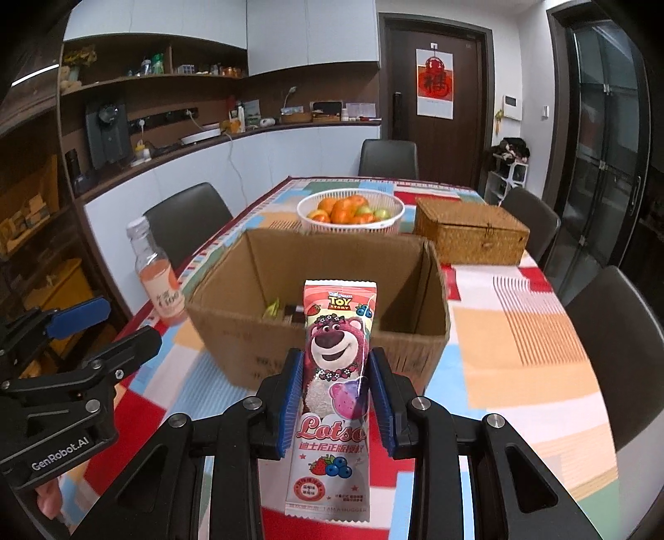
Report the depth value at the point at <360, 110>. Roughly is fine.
That's 171 centimetres.
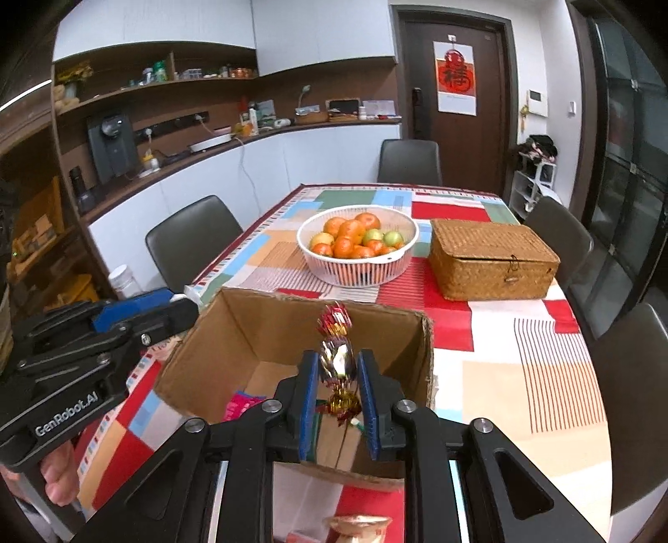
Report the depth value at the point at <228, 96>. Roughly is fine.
That's 153 centimetres.
